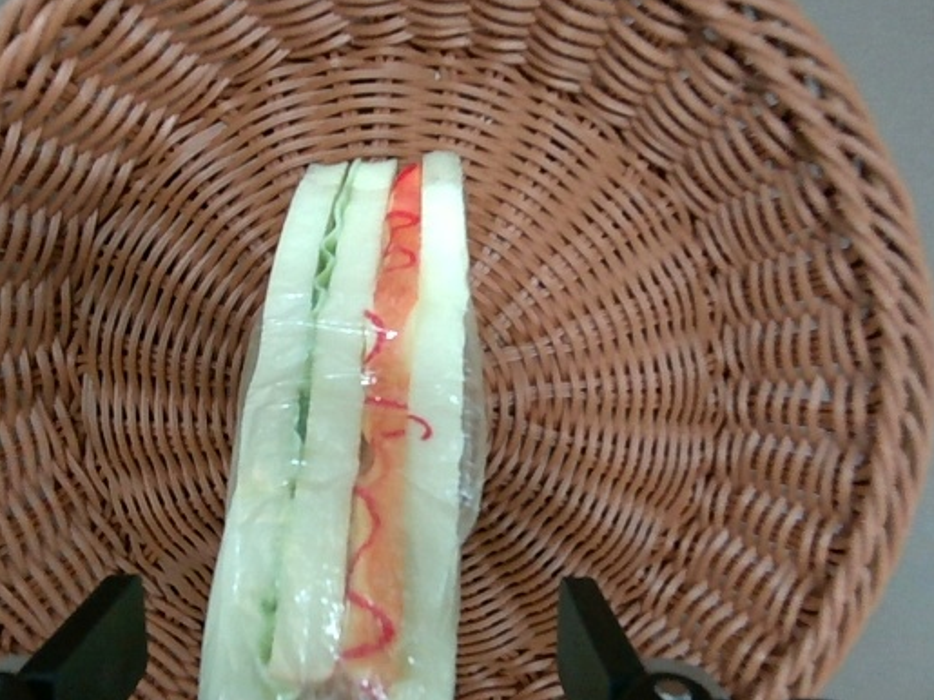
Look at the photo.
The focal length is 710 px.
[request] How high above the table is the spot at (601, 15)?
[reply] 42 millimeters
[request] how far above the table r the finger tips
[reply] 92 millimeters
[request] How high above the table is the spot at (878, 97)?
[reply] 0 millimeters
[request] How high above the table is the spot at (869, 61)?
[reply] 0 millimeters
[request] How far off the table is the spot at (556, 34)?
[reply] 32 millimeters
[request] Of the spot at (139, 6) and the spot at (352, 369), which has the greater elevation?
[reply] the spot at (352, 369)
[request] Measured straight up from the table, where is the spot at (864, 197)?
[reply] 59 millimeters
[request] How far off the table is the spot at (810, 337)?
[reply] 42 millimeters
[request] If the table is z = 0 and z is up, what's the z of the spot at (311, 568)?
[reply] 119 millimeters
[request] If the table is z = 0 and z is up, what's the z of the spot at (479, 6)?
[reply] 31 millimeters
